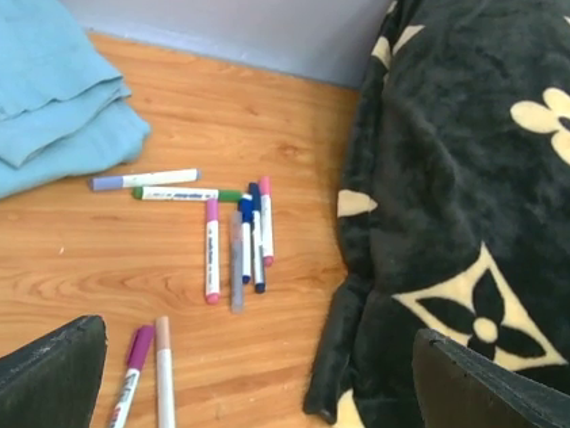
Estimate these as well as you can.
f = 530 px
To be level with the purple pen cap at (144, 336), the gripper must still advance 15.0 cm.
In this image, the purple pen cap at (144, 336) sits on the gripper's left.
